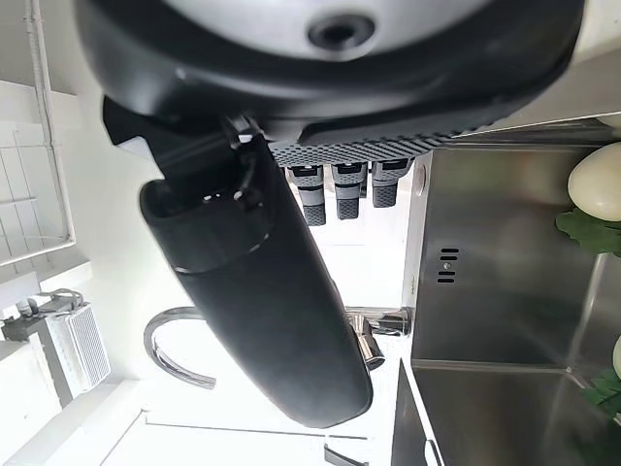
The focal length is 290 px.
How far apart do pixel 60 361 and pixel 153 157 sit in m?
2.021

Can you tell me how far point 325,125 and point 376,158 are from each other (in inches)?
1.68

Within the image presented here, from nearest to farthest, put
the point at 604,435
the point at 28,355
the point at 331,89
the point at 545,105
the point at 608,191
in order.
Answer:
the point at 331,89
the point at 545,105
the point at 608,191
the point at 604,435
the point at 28,355

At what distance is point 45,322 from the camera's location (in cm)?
145.6

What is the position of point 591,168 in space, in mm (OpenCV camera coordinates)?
(252, -66, 260)

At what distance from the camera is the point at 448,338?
1.158 feet

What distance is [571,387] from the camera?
337 mm

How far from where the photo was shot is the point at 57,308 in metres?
1.529

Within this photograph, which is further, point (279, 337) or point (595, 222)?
point (595, 222)

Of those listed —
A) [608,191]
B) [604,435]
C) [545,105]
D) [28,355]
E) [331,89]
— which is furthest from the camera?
[28,355]

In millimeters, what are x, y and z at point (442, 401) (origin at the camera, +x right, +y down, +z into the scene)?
(161, 193, 354)

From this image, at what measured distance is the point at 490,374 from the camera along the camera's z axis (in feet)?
1.168

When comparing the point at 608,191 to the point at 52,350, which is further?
the point at 52,350

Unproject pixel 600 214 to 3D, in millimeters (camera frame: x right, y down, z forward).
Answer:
(256, -25, 257)

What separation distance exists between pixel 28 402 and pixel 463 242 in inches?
78.27

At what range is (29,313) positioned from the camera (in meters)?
1.466

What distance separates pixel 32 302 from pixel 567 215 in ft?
6.832

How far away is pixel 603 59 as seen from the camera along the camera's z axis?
12.6cm

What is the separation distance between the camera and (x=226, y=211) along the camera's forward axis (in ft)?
0.176

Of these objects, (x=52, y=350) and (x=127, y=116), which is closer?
(x=127, y=116)

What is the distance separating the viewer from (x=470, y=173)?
0.964 feet

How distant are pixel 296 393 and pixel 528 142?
1.068 ft

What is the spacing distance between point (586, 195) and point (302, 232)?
0.323m
